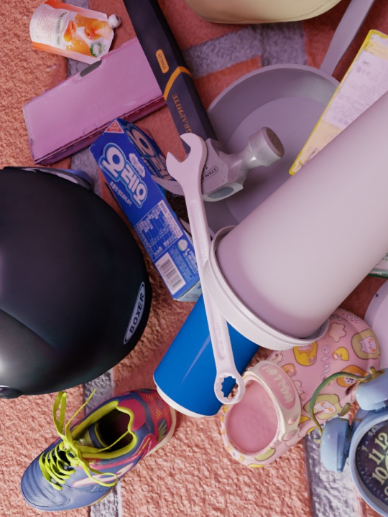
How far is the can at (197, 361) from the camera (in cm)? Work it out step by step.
Edge pixels: (230, 324), (174, 408)
Physical size parallel to the image plane ≈ 10.3 cm
Apparent size = √((230 − 174)² + (408 − 324)²) = 101 px
Focal length ≈ 660 px
Distance = focal length × physical size ÷ apparent size = 660 × 10.3 ÷ 101 = 67.3 cm
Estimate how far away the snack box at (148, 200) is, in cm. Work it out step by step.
Edge pixels: (111, 123), (200, 296)
Physical size parallel to the image plane ≈ 22.0 cm
Apparent size = √((200 − 111)² + (296 − 123)²) = 195 px
Distance = focal length × physical size ÷ apparent size = 660 × 22.0 ÷ 195 = 74.5 cm
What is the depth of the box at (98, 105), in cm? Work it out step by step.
Edge pixels: (28, 136), (152, 70)
Physical size parallel to the image plane ≈ 17.4 cm
Apparent size = √((152 − 28)² + (136 − 70)²) = 140 px
Distance = focal length × physical size ÷ apparent size = 660 × 17.4 ÷ 140 = 82.0 cm
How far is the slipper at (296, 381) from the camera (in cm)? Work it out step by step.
Edge pixels: (222, 440), (376, 339)
Physical size parallel to the image plane ≈ 17.7 cm
Apparent size = √((376 − 222)² + (440 − 339)²) = 184 px
Distance = focal length × physical size ÷ apparent size = 660 × 17.7 ÷ 184 = 63.5 cm
